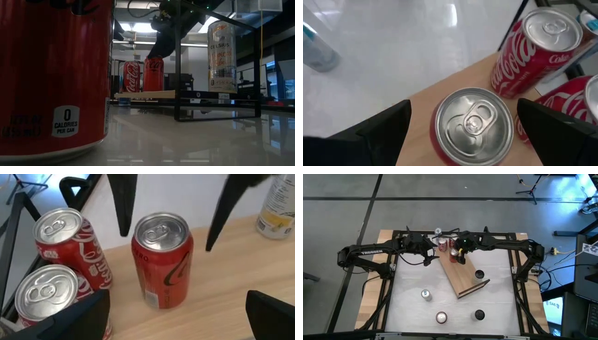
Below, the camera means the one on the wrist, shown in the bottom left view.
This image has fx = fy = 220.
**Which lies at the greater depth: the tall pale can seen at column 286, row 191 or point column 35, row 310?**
the tall pale can seen at column 286, row 191

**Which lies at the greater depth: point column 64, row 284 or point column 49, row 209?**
point column 49, row 209

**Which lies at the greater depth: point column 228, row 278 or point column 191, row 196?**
point column 191, row 196

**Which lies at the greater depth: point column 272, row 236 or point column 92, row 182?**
point column 92, row 182

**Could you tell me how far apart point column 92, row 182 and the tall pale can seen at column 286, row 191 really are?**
43.5 cm

